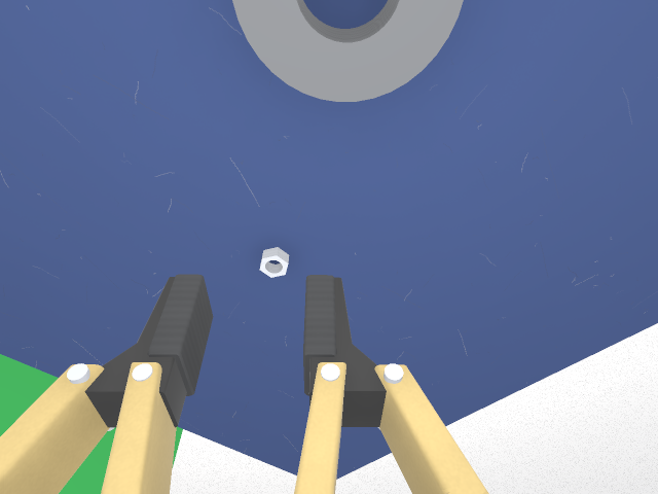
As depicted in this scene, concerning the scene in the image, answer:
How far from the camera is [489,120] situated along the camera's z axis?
17.5 cm

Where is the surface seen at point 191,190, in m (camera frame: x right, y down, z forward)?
(-0.061, -0.025, 0.195)

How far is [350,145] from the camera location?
182mm

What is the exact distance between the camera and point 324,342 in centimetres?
11.2

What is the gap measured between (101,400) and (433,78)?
150 mm

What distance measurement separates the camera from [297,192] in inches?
7.70

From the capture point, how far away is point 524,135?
0.588 ft

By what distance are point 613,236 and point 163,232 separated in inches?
8.49

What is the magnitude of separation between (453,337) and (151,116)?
0.642 ft

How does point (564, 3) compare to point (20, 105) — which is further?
point (20, 105)

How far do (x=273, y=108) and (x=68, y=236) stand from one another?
120 mm

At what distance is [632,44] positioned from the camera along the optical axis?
0.158 meters

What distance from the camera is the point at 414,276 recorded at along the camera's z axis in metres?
0.227

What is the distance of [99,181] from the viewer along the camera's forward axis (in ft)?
0.629

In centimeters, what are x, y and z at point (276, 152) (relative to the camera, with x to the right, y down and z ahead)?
(-2.2, -3.9, 18.3)

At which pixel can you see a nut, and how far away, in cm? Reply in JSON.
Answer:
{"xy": [272, 268], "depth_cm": 21.9}

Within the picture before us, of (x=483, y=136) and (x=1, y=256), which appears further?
(x=1, y=256)

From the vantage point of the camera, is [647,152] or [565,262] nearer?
[647,152]
